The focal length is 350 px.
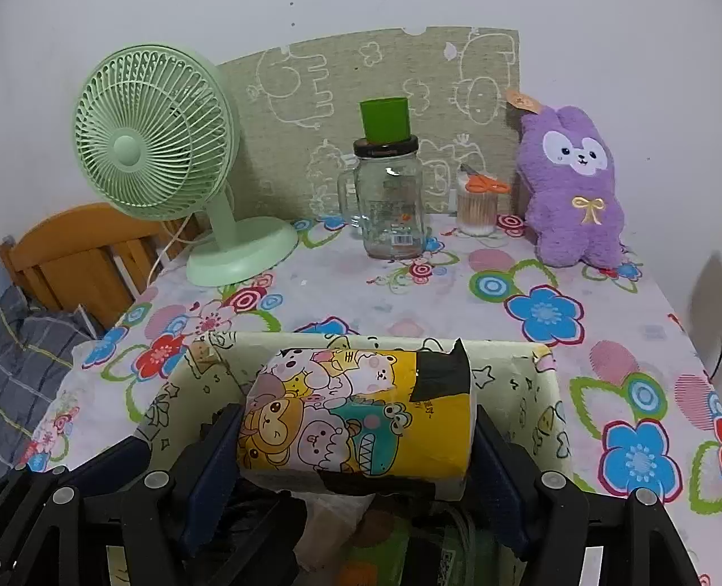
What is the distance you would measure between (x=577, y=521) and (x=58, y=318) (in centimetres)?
110.7

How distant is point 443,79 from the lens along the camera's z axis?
400 millimetres

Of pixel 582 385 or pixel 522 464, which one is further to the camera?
pixel 582 385

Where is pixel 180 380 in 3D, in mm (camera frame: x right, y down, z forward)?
(-99, 47, 167)

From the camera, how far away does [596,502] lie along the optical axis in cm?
6.0

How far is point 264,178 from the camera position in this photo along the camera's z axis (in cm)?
53.4

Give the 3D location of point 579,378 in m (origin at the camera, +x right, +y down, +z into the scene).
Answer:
(0.180, 0.067, 0.239)

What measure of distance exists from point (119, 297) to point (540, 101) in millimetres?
971

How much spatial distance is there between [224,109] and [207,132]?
0.095ft

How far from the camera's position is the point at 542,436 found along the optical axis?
0.123 metres

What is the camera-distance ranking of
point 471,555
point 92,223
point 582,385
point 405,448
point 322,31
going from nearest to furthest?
point 405,448 < point 471,555 < point 582,385 < point 322,31 < point 92,223

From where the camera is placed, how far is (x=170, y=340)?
0.352m

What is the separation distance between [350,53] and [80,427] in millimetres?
563

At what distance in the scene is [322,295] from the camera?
1.244ft

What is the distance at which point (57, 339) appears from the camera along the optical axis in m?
0.653

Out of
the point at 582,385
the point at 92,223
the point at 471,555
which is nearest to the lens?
the point at 471,555

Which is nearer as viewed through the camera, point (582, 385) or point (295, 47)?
point (582, 385)

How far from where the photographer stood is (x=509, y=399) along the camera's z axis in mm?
167

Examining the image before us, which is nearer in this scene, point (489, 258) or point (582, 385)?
point (582, 385)

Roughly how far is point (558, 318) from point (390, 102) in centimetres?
27.4

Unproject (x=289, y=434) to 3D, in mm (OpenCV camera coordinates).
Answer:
(-21, 42, 95)

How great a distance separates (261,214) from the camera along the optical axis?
0.574 meters

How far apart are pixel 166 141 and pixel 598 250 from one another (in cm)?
48.1
